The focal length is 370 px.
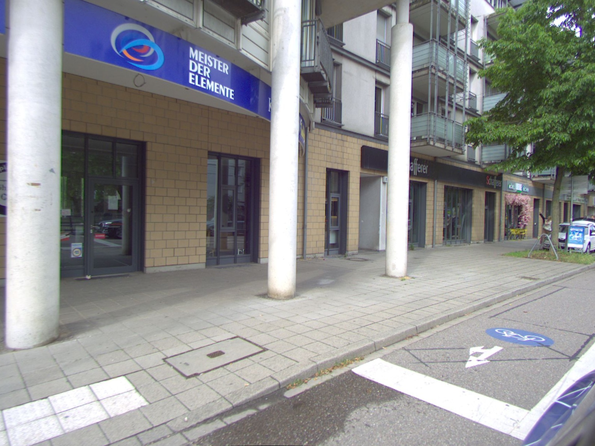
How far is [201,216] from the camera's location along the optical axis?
9.31 meters

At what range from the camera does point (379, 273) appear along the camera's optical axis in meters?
9.38

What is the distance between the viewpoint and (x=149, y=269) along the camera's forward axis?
8.37 m

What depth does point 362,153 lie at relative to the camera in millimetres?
13965

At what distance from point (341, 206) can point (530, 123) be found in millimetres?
8352

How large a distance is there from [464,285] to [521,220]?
942 inches

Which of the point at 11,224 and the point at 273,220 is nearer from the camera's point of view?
the point at 11,224

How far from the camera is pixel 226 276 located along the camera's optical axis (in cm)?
815

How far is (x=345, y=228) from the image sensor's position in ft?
44.8

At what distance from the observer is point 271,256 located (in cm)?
638

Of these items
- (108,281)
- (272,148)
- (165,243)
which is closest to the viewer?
(272,148)

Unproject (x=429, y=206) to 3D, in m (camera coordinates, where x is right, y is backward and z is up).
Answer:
(6.28, -18.22, 0.77)

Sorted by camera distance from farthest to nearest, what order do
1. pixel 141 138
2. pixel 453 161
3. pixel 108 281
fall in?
pixel 453 161 → pixel 141 138 → pixel 108 281

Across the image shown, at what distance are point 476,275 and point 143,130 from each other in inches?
346

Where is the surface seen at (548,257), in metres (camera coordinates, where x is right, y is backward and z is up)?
(9.56, -14.91, -1.28)

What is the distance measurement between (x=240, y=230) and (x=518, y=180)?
22098 mm

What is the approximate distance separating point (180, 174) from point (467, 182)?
16.5 meters

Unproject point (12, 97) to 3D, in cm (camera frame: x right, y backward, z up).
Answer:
(-299, -365, 127)

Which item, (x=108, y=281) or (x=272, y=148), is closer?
(x=272, y=148)

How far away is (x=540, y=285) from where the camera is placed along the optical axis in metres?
9.19

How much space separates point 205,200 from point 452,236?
16.1 meters

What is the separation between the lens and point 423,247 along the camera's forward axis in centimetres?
1741

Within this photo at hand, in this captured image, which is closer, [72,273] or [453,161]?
[72,273]
